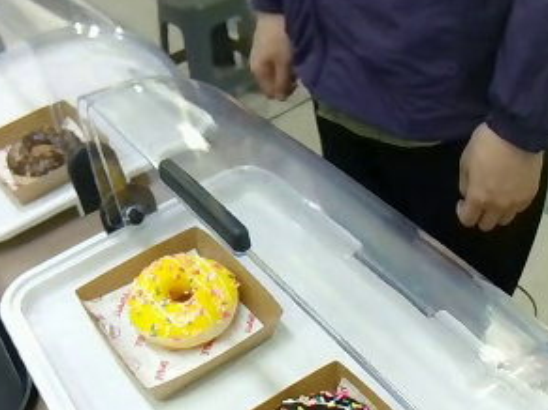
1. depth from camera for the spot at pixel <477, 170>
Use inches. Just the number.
23.1
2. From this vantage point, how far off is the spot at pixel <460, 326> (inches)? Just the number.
14.2
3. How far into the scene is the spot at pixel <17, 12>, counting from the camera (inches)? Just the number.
27.4
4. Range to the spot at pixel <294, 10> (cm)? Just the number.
72.0
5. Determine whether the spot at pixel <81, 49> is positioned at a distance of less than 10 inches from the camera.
no
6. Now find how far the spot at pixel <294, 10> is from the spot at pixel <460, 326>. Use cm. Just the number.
46.0
